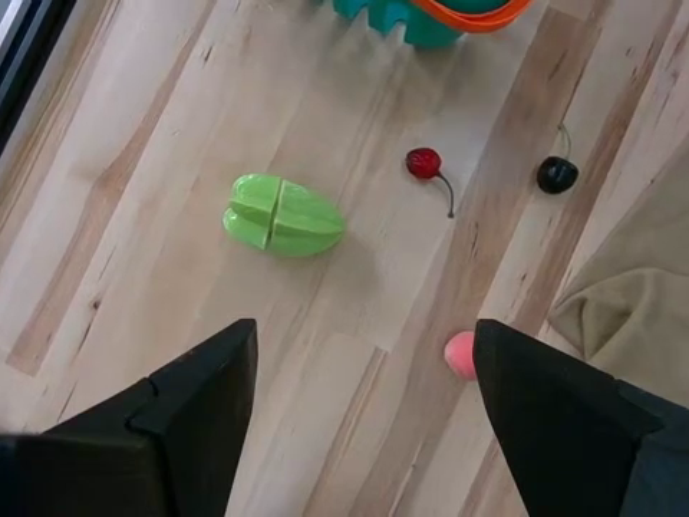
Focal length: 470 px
Which is more close to camera, point (210, 346) or point (94, 250)?
A. point (210, 346)
B. point (94, 250)
=> A. point (210, 346)
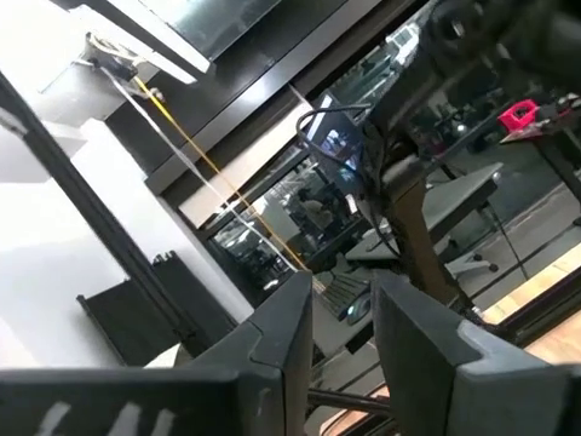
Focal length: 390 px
Which is more close to camera, point (172, 239) or point (571, 105)?
A. point (172, 239)
B. point (571, 105)
=> B. point (571, 105)
